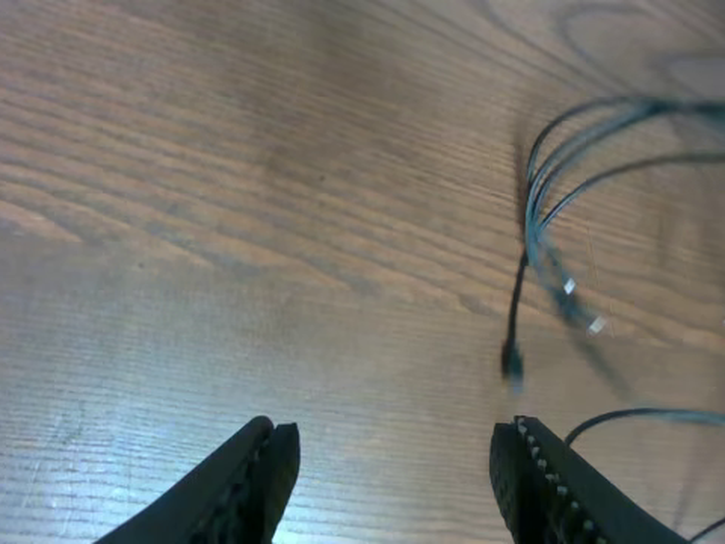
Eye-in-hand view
[request] Find the distance between pixel column 144, row 41 and the camera. Answer in millimetres. Number only.
[reply] 308
[request] From pixel column 539, row 337, how far is pixel column 547, row 307? Answer in millimetres. Number only.
[reply] 24
[request] What's the camera depth reading for pixel column 532, row 132? Answer in millimetres. Number only.
[reply] 377
[request] Tell me the distance from the viewpoint to pixel column 539, row 337. Answer in millimetres. Number only.
[reply] 369
[request] what depth is pixel column 546, row 112 at
Answer in millimetres. Number only.
[reply] 381
[request] Could you estimate how far pixel column 586, row 386 is from the camera? Answer in millimetres. Number only.
[reply] 378
